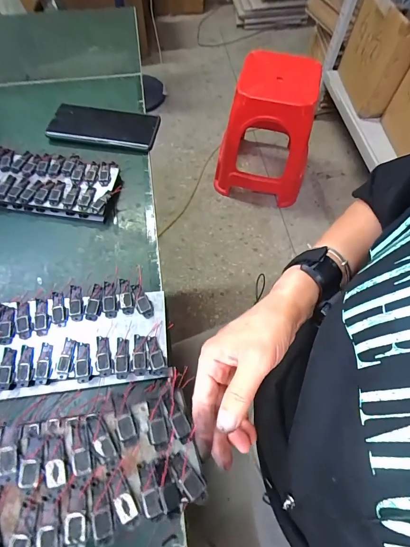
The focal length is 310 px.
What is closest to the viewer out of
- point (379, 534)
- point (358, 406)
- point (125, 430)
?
point (379, 534)

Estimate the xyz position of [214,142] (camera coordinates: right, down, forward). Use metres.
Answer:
(0.044, -0.595, 1.415)

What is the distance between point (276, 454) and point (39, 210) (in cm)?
42.3

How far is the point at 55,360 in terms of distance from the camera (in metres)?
0.312

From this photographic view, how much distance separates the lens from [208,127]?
1.446m

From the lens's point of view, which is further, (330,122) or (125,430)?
(330,122)

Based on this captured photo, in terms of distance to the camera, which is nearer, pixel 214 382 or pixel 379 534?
pixel 379 534

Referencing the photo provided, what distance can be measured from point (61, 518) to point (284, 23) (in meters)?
2.389

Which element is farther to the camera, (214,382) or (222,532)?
(222,532)

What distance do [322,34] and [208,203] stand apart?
1.095m

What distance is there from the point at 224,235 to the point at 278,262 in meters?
0.237

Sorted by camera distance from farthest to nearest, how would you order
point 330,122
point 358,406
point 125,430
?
point 330,122
point 125,430
point 358,406

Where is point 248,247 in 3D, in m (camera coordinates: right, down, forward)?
(0.169, -0.103, 1.210)

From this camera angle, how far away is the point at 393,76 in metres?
1.086

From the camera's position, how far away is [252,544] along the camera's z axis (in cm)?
37.8

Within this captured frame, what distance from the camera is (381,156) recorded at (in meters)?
1.312

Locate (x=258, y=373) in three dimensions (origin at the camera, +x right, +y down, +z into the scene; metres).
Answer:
(0.042, 0.077, 0.240)

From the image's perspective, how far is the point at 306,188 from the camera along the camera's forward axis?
1.314 m

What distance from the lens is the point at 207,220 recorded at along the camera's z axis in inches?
50.31

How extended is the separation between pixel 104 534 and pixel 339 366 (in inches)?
7.93

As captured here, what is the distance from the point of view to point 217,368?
0.261 meters

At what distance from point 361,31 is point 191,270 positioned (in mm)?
1042

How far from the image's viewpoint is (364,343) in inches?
8.31
